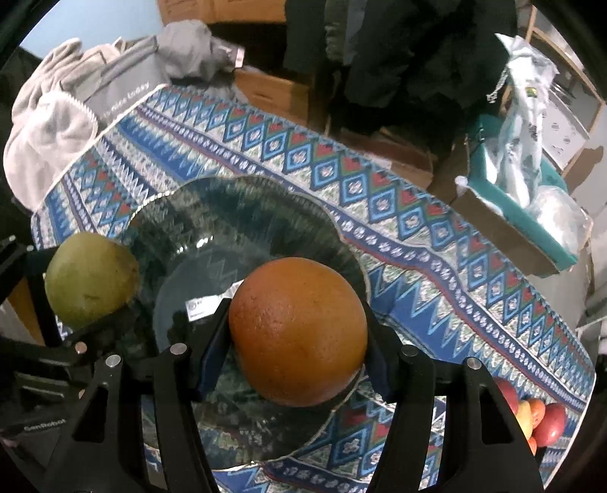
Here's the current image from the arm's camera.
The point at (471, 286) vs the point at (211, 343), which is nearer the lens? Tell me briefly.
The closer one is the point at (211, 343).
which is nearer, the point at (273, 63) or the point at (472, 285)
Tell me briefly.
The point at (472, 285) sits closer.
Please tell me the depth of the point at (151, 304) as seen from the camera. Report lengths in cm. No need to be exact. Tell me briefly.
That's 20 cm.
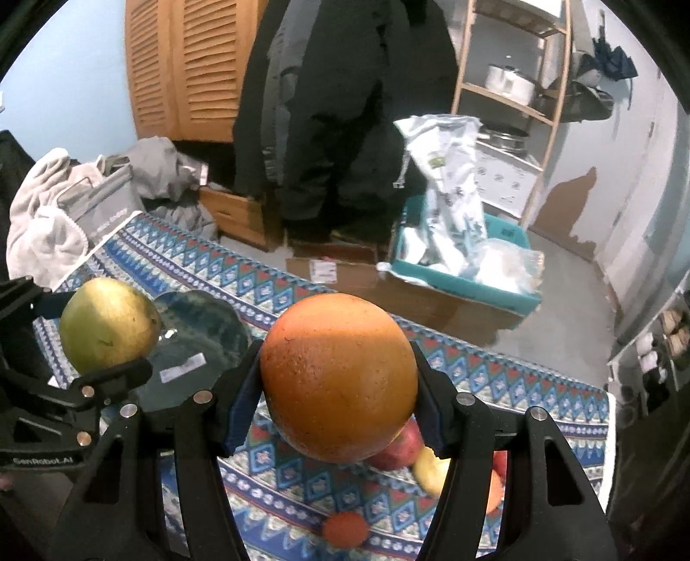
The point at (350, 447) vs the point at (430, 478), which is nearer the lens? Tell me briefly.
The closer one is the point at (350, 447).
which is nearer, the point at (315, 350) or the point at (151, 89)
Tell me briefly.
The point at (315, 350) sits closer.
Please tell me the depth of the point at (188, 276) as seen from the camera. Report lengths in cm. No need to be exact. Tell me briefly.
That's 43 cm.
